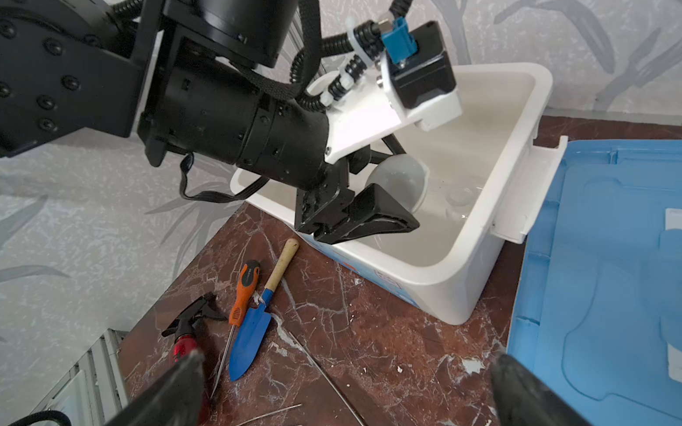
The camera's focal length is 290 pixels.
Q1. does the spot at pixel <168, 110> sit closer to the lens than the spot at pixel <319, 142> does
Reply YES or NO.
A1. YES

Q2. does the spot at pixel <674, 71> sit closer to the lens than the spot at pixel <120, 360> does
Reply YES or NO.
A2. YES

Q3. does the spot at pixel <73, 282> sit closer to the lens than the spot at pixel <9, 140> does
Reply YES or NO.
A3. NO

